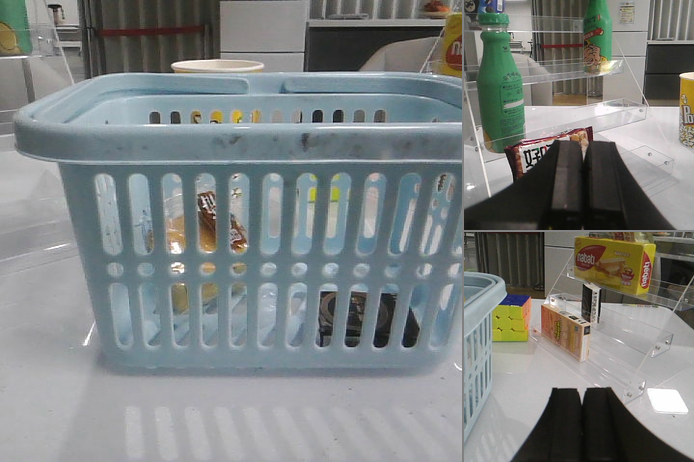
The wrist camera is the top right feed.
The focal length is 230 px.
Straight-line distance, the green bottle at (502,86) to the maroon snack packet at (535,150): 0.10 metres.
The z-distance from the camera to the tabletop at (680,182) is 0.46 metres.
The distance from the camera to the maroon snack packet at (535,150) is 0.34 metres.
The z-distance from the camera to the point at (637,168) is 0.51 metres.
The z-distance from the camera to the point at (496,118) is 0.35 metres.
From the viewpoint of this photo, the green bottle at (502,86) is 0.34 metres away.
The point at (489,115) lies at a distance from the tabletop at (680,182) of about 0.37 metres.
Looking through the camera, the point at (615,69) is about 0.53 metres away.
